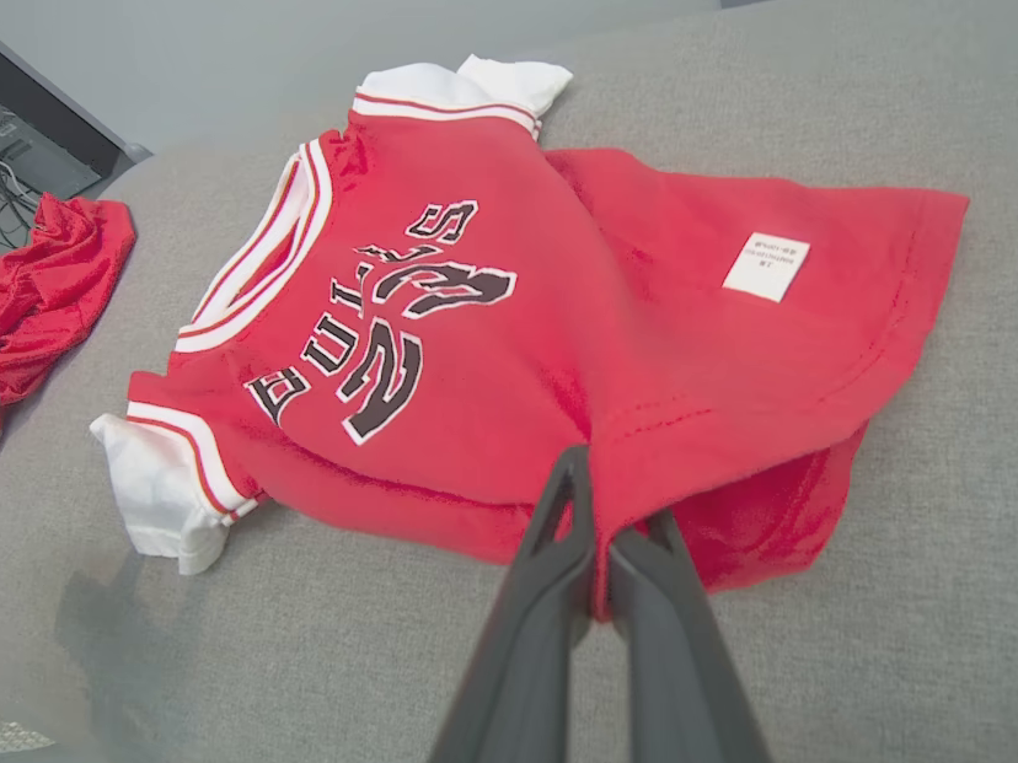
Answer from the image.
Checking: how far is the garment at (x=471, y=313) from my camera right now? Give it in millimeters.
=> Maybe 261 mm.
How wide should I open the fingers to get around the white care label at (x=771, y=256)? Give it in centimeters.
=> That'd be about 2.5 cm.
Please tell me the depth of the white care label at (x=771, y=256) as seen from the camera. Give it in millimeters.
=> Estimated at 254 mm.
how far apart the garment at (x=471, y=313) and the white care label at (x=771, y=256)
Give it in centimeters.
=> roughly 13.0 cm
